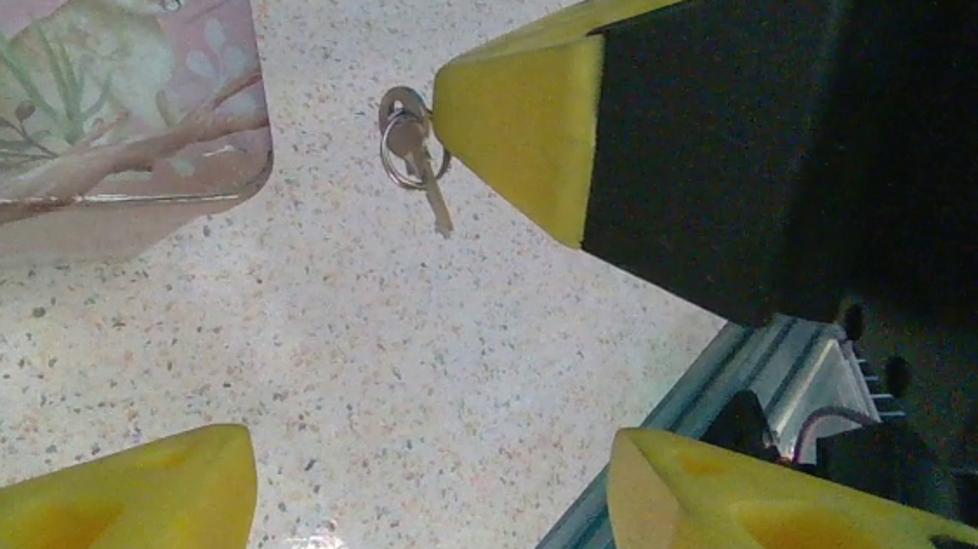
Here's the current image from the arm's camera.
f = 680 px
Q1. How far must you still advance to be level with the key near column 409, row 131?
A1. 5.8 cm

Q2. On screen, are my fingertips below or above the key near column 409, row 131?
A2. below

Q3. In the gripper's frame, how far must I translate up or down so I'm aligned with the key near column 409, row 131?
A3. up 2.7 cm

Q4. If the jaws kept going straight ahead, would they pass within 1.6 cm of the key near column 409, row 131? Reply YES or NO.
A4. NO

